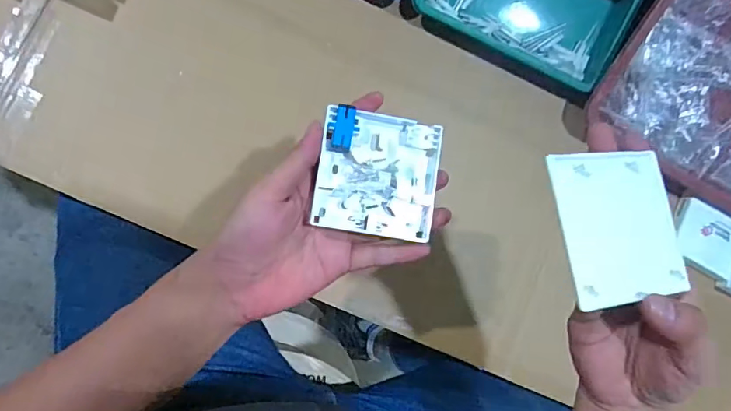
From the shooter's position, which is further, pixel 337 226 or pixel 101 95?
pixel 101 95

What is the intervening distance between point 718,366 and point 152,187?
728 mm

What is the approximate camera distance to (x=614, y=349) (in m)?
0.314

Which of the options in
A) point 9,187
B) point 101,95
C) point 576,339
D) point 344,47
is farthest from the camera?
point 9,187

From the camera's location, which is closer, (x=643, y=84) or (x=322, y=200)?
(x=322, y=200)

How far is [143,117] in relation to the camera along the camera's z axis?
22.20 inches

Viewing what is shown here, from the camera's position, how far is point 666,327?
0.865 feet

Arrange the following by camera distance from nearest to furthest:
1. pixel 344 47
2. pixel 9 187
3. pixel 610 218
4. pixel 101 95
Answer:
pixel 610 218 → pixel 101 95 → pixel 344 47 → pixel 9 187

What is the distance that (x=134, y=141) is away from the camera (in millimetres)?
560

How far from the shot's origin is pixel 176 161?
23.35 inches

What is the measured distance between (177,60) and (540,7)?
0.431 metres

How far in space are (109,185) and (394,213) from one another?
36.2 centimetres

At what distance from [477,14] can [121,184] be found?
17.87 inches

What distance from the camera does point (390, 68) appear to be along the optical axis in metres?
0.648

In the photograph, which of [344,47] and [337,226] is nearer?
[337,226]

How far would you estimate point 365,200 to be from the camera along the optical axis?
0.357 metres

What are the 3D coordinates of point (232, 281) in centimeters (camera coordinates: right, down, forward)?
(-8.9, 5.1, 32.6)

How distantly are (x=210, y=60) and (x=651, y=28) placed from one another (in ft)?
1.640

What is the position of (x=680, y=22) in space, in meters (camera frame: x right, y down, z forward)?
(0.353, -0.205, 0.549)

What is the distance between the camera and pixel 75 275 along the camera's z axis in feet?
1.757

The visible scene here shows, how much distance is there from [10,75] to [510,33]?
551 mm

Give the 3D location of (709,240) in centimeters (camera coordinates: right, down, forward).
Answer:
(40.8, 4.1, 58.0)

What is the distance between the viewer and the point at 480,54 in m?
0.593
